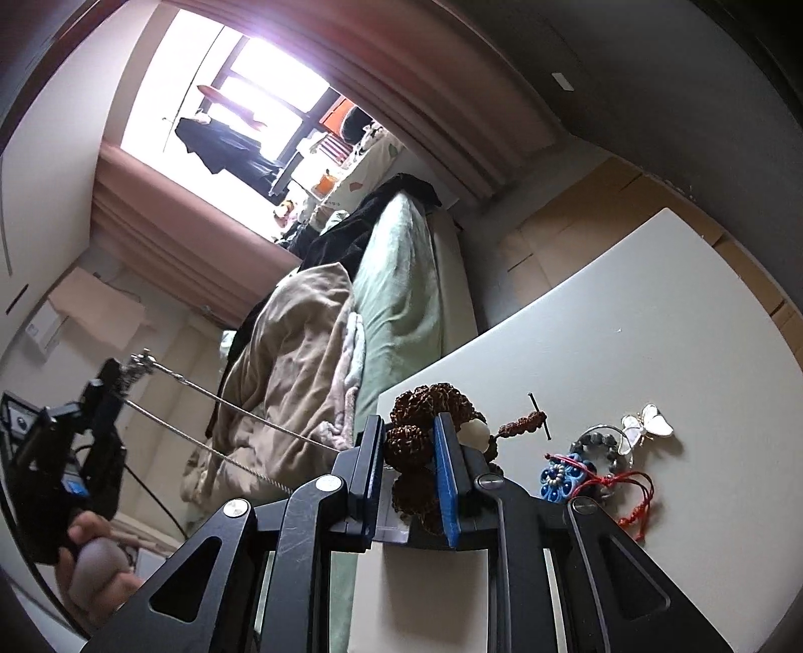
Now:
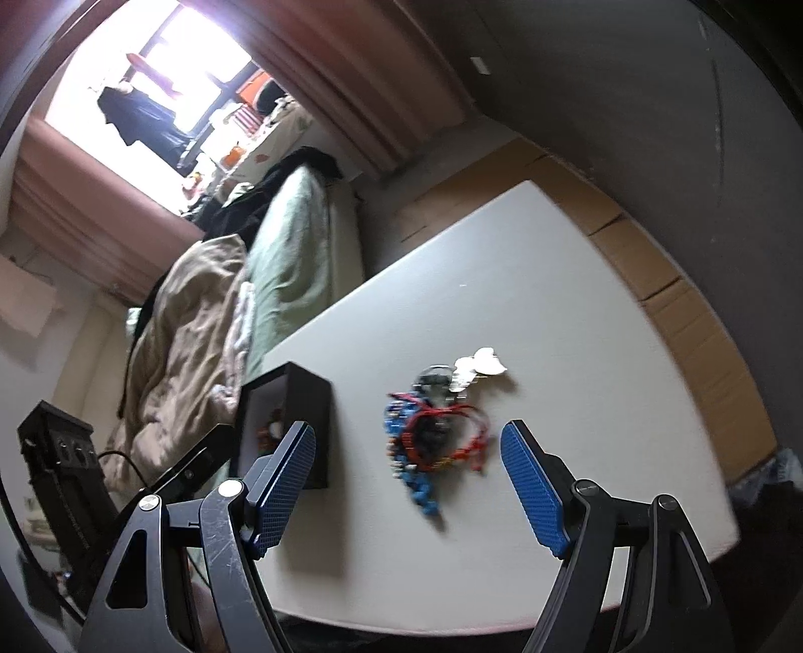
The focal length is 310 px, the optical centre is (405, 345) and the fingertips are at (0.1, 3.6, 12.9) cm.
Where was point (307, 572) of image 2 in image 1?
[419, 635]
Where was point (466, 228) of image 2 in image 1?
[607, 265]
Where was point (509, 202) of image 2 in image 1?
[650, 235]
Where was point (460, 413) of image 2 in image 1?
[629, 480]
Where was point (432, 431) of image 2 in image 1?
[591, 497]
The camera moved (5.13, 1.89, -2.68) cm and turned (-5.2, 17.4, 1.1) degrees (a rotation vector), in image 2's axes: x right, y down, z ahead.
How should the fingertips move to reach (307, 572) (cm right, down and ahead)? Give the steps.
In image 1: (419, 635)
Lens distortion: too large to triangulate
Depth by eye ≈ 22.8 cm
Right of the camera ≈ -9.4 cm
Down from the camera ≈ 21.8 cm
From the fingertips = (right, down, depth) − fingertips = (-9.4, 21.8, 22.8) − (0.1, 3.6, 12.9) = (-9.5, 18.2, 9.9) cm
Between the fingers? no
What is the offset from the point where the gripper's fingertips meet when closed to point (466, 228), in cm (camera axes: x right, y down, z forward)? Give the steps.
In image 1: (607, 265)
Lens distortion: too large to triangulate
Depth by eye ≈ 30.3 cm
Right of the camera ≈ 6.4 cm
Down from the camera ≈ -12.2 cm
From the fingertips = (right, down, depth) − fingertips = (6.4, -12.2, 30.3) − (0.1, 3.6, 12.9) = (6.3, -15.8, 17.4) cm
Between the fingers? no
